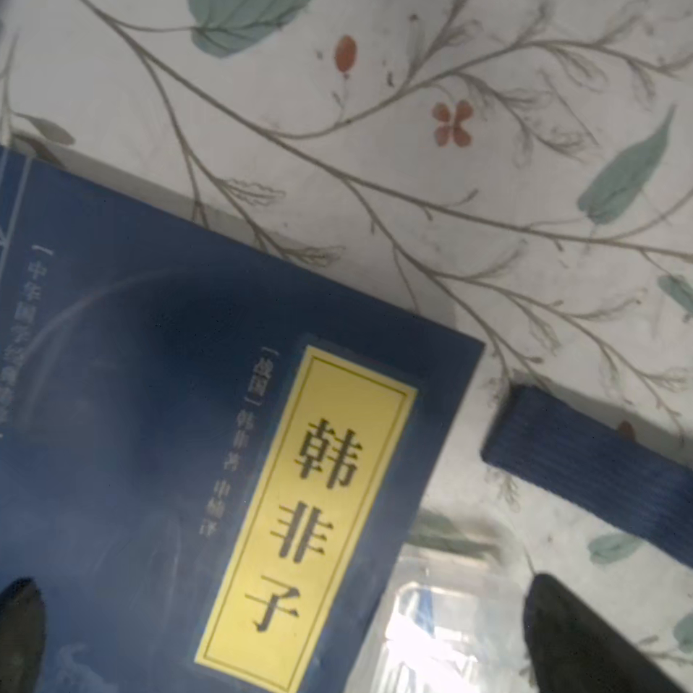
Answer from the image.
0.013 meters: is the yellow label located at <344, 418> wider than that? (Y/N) Y
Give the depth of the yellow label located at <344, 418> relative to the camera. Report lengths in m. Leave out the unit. 0.130
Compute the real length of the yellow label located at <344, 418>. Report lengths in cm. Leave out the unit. 9.4
